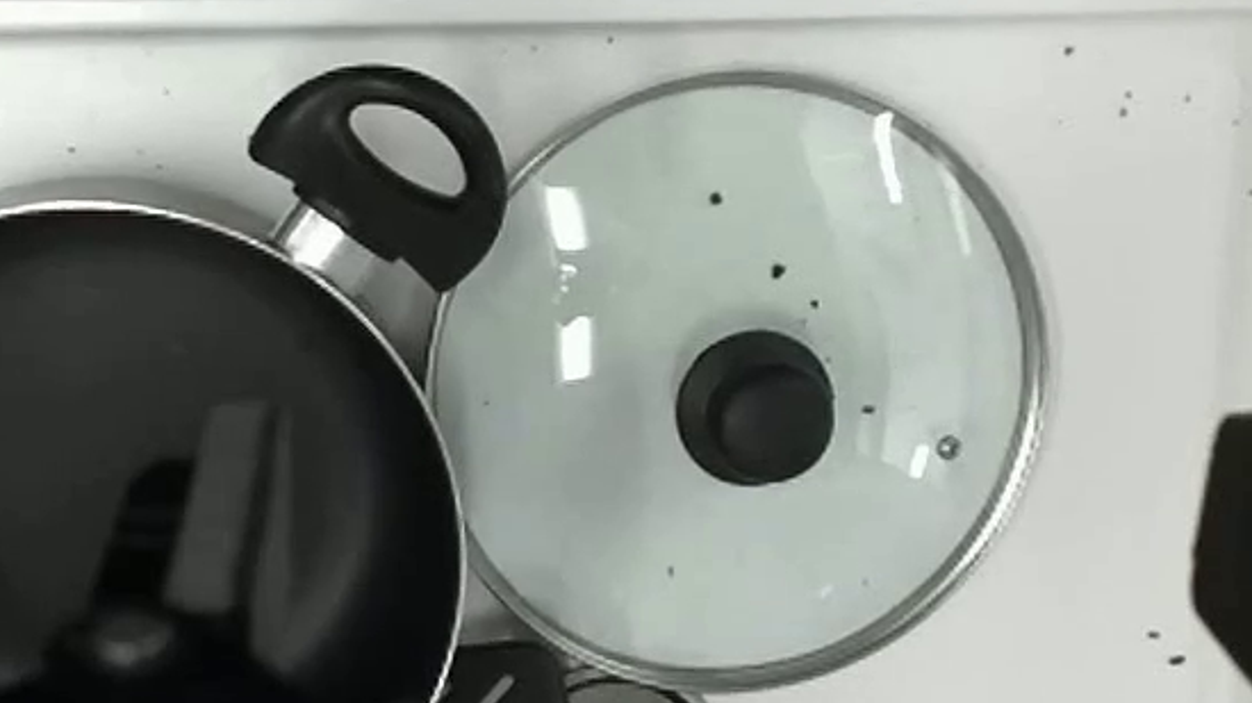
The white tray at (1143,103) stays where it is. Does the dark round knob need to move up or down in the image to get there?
up
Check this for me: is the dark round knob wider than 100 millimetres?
nope
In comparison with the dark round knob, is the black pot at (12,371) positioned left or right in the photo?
left
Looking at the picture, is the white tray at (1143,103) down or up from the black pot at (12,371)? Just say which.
up
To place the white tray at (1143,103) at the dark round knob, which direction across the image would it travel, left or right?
left
